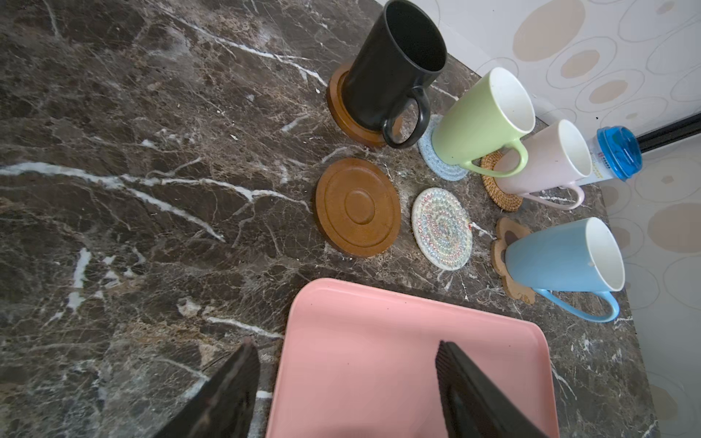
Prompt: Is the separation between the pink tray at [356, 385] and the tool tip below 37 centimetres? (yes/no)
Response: Yes

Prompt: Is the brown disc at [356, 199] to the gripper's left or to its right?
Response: Right

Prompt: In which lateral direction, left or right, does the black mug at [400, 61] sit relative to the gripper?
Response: Right

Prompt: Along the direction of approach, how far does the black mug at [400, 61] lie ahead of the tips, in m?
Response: 0.206 metres

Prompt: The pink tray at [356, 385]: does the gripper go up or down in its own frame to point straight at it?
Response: Down

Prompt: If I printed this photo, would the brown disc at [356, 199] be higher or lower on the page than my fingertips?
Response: Higher

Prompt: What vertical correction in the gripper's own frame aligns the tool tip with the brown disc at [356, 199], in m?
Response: Down by 0.020 metres

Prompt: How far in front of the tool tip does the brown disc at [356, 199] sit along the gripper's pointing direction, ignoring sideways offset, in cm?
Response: 19.7 centimetres

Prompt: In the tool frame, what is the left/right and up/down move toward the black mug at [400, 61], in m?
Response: Right by 0.050 metres and up by 0.107 metres

